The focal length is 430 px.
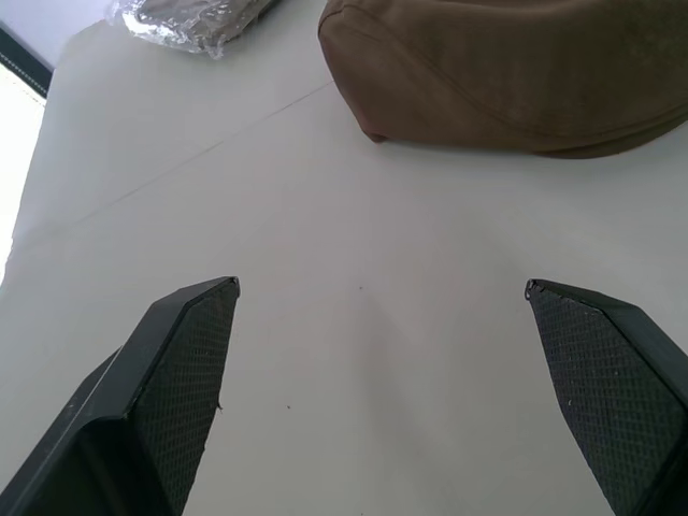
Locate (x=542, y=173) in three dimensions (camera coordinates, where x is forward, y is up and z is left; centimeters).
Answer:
(18.3, 3.7, -8.6)

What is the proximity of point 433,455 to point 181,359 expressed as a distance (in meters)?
0.101

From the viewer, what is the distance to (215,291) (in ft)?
0.289

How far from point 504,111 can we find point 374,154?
0.071 metres

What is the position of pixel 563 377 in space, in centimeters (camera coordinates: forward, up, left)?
(8.7, -2.5, -4.6)

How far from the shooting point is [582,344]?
81 millimetres

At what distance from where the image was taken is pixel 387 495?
0.139 meters

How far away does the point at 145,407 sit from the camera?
0.059 meters

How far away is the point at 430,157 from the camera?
21.3 cm

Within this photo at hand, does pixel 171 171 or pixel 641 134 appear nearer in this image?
pixel 641 134

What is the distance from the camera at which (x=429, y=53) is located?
0.622 feet

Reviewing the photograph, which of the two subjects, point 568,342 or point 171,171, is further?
point 171,171

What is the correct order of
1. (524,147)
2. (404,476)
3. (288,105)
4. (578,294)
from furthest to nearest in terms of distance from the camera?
(288,105) > (524,147) > (404,476) > (578,294)

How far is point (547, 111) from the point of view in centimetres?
17.9

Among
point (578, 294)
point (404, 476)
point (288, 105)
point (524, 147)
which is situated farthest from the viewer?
point (288, 105)

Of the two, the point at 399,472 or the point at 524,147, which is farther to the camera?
the point at 524,147

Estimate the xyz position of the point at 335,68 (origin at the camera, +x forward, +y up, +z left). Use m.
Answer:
(0.220, 0.100, 0.004)

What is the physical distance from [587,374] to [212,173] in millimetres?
261

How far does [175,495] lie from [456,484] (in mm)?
92

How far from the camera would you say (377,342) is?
17.0cm

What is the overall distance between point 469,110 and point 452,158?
24 millimetres

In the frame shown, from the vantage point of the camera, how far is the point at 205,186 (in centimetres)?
28.3

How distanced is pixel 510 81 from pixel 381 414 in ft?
0.480
